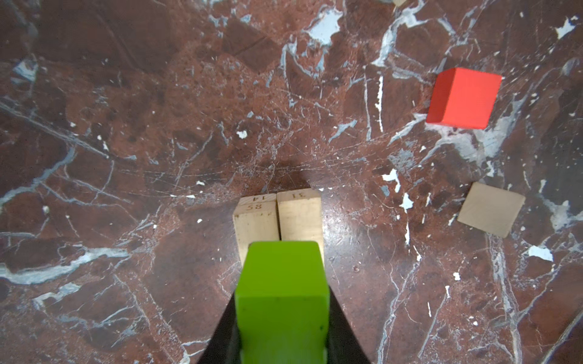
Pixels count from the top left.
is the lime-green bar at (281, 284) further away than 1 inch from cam yes
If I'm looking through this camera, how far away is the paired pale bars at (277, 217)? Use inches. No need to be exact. 5 inches
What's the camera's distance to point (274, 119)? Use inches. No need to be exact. 5 inches
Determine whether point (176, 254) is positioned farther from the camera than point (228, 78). yes
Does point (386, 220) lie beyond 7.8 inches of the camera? no
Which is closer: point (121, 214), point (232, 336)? point (232, 336)
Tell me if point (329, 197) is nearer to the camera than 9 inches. yes
